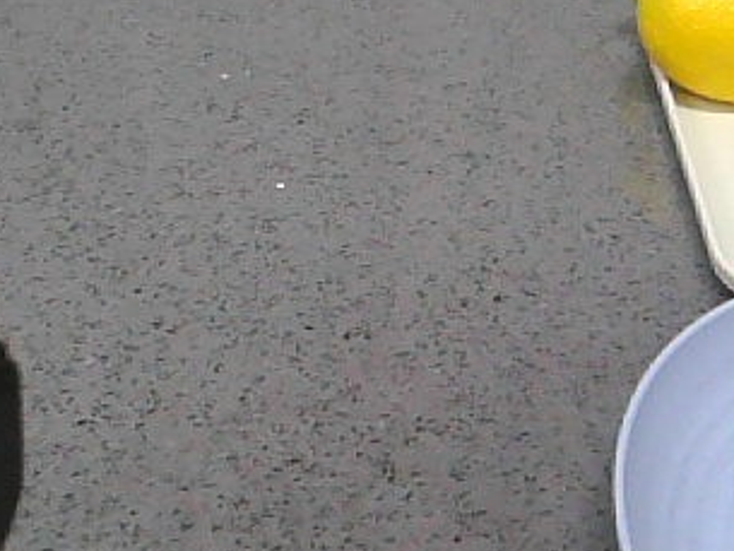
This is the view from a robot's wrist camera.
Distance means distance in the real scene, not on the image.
est. distance the spot at pixel [342, 75] to the spot at pixel [610, 350] - 22 centimeters
the spot at pixel [545, 268] z distance from camera - 44 centimeters
further back: the spot at pixel [342, 75] or the spot at pixel [610, 350] - the spot at pixel [342, 75]
camera depth of the spot at pixel [340, 167] - 50 centimeters
the spot at pixel [111, 350] observed depth - 40 centimeters
camera distance the spot at pixel [530, 263] minus the spot at pixel [429, 472] - 8 centimeters
distance from the spot at pixel [111, 350] to the spot at pixel [429, 472] - 12 centimeters
